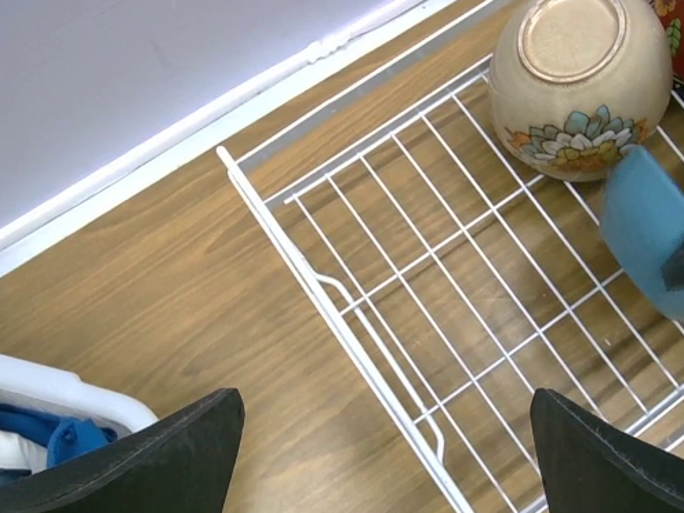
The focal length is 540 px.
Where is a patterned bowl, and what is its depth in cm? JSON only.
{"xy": [579, 65], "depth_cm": 29.7}
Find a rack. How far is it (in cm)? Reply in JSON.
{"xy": [457, 270], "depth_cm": 40.5}
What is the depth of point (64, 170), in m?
0.403
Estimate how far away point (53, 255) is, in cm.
40.4
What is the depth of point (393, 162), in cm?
41.9
